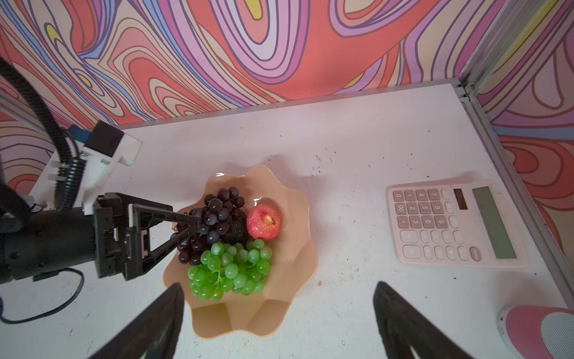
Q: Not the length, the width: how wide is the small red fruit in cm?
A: 5.9
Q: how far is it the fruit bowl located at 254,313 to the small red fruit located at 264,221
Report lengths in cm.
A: 12.9
